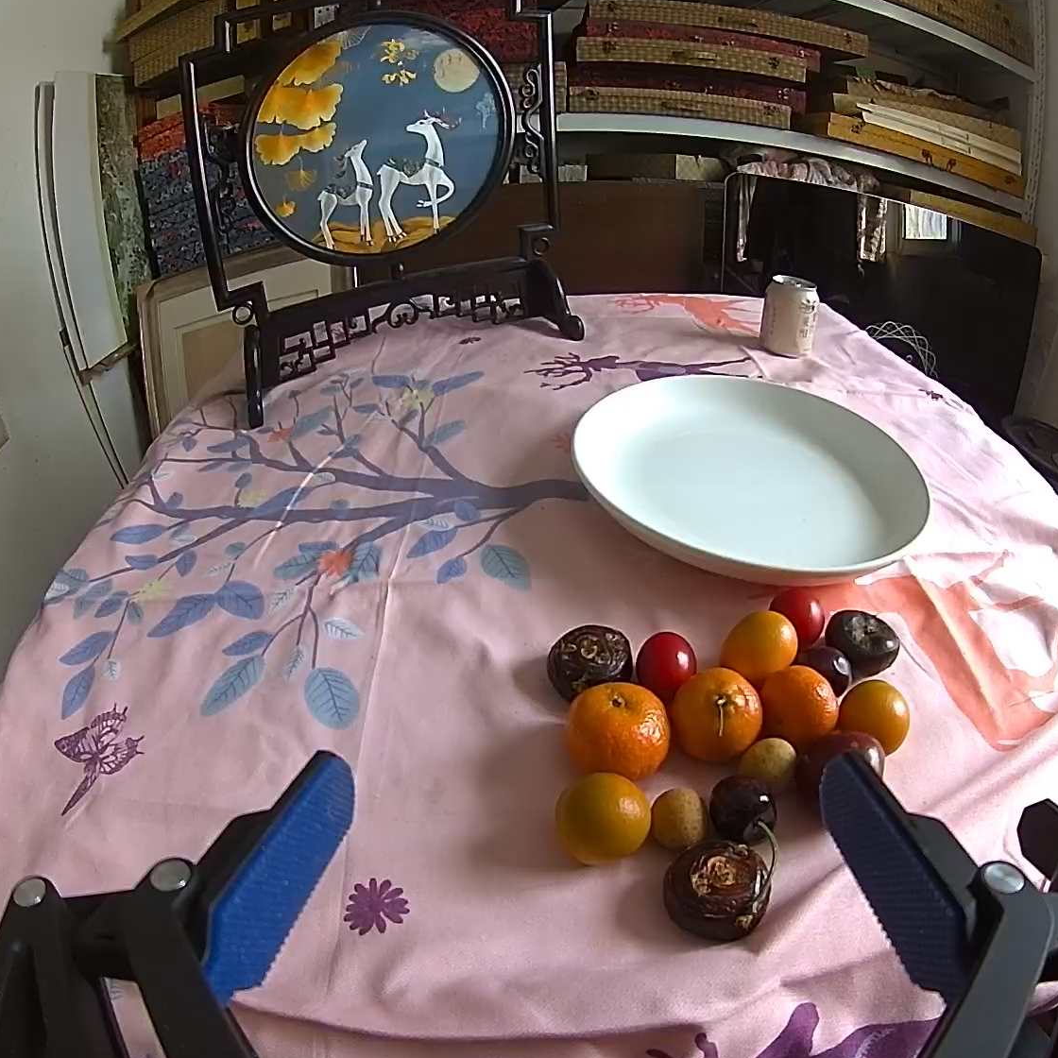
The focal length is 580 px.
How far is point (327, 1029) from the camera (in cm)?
14.9
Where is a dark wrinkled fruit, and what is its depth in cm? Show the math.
Position in the image: (587, 656)
Edges: (547, 673), (629, 644)
Apparent size = sqrt((629 - 547)^2 + (673 - 644)^2) = 87 px
True size: about 4.1 cm
Depth = focal length * true size / apparent size = 580 * 4.1 / 87 = 27.3 cm
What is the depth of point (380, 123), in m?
0.428
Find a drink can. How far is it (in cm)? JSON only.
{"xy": [786, 332], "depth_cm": 59.5}
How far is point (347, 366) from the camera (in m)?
0.580
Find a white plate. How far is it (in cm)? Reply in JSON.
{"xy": [760, 482], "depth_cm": 39.9}
